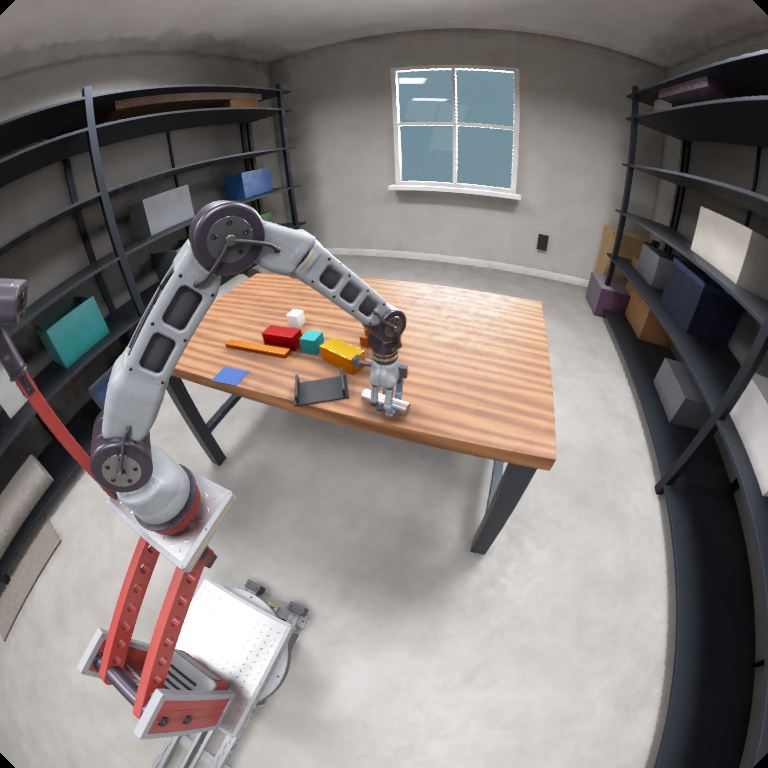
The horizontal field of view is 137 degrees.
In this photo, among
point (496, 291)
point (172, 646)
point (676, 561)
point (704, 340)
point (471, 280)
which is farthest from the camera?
point (471, 280)

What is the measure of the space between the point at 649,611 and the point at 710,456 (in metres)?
1.169

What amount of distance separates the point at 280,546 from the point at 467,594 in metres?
0.857

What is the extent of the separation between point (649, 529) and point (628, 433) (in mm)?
695

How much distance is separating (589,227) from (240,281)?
13.136ft

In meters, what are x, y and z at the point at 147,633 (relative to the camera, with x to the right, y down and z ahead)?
(-1.099, 1.159, 0.872)

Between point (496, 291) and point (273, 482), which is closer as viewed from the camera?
point (273, 482)

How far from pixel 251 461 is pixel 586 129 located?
4429 millimetres

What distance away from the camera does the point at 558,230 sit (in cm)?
314.6

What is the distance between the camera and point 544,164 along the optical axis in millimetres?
2709

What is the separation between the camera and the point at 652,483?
1.353 m

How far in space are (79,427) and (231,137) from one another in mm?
3463

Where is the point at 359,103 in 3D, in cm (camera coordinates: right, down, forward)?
(-30.0, -343.3, 286.4)

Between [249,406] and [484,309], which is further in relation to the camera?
[249,406]

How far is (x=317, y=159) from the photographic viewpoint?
3.519 m

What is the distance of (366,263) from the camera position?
396.0 cm

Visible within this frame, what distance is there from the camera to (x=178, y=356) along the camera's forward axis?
41.6 centimetres

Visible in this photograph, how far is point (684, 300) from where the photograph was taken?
1428 millimetres

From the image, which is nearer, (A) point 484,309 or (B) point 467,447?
(B) point 467,447

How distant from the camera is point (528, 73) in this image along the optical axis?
6.696 ft

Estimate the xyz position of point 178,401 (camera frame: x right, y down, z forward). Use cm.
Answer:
(-97.8, 8.3, 131.1)

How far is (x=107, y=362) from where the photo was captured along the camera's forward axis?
2.148 m

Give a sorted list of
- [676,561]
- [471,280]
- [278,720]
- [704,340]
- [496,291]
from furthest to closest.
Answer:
[471,280] > [496,291] > [704,340] > [676,561] > [278,720]
